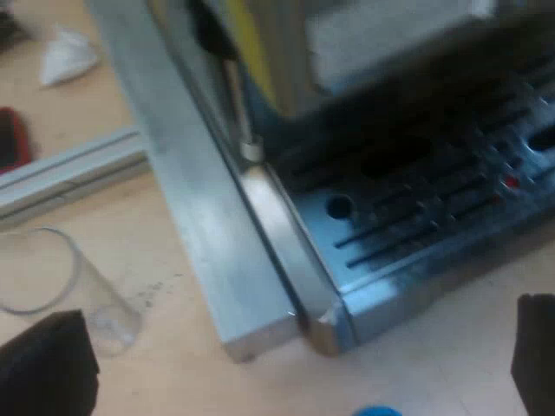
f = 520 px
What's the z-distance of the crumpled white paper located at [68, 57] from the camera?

About 500 mm.

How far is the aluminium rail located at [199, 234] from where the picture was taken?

About 364 mm.

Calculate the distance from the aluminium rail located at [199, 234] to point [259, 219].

About 43 mm.

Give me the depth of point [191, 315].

About 390 mm.

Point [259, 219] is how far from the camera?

About 363 mm.

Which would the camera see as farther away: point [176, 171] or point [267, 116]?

Point [176, 171].

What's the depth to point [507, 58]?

About 402 mm.

